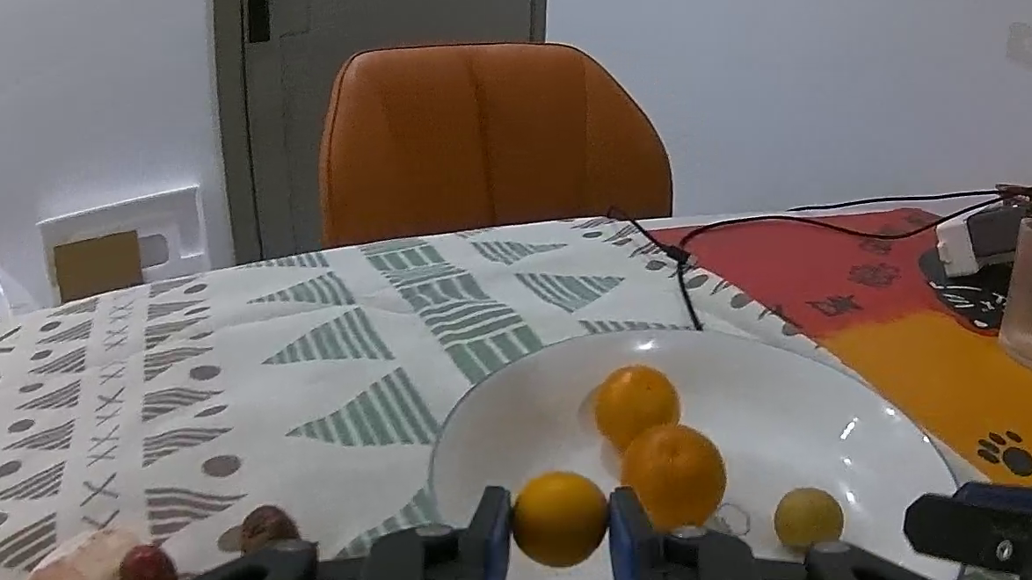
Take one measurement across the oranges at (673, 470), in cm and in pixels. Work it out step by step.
Physical size: about 4.2 cm
Endpoints: (643, 432), (710, 518)
Apparent size = sqrt((710 - 643)^2 + (518 - 432)^2) = 109 px
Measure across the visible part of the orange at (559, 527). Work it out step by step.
Physical size: about 2.1 cm
Endpoints: (559, 471), (559, 567)
Apparent size = 567 - 471 = 96 px
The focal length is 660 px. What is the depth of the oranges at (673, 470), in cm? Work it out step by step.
Depth = focal length * physical size / apparent size = 660 * 4.2 / 109 = 25.4 cm
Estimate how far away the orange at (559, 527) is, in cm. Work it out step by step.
Depth = focal length * physical size / apparent size = 660 * 2.1 / 96 = 14.4 cm
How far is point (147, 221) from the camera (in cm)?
139.3
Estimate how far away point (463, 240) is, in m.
0.547
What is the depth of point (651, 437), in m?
0.250
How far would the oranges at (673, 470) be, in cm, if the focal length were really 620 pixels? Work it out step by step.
Depth = focal length * physical size / apparent size = 620 * 4.2 / 109 = 23.9 cm
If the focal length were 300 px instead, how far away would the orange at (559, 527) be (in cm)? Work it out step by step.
Depth = focal length * physical size / apparent size = 300 * 2.1 / 96 = 6.6 cm
